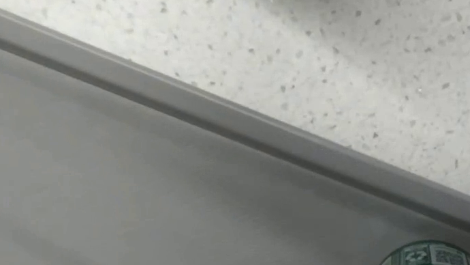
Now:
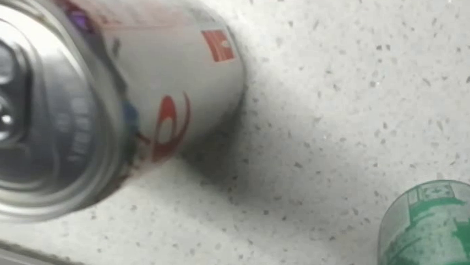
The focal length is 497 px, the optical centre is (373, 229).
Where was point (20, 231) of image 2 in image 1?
[79, 24]
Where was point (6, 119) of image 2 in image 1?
out of view
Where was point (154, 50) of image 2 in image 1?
out of view
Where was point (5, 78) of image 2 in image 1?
out of view
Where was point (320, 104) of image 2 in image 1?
out of view
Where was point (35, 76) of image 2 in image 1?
out of view
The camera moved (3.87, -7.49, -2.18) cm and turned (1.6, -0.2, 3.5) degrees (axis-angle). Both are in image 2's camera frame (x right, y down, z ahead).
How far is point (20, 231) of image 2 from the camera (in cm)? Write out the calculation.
In image 1: (79, 24)
Lens distortion: small
Corrected for the turn = (79, 24) rotated by (-1.6, 0.2, -3.5) degrees = (73, 58)
Disparity in y = 58 − 231 = -173 px
Pixels from centre = 58 − 229 = -171 px
Depth = (focal length × move down − pixels from centre × move ahead) / disparity = (497 × (-7.49) − (-171) × (-2.18)) / (-173) = (-3722.53 − 372.78) / (-173) = -4095.31 / (-173) = 23.7 cm
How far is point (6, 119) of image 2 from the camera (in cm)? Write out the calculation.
In image 1: out of view, so can't triangulate
Depth by eye ≈ 11.1 cm
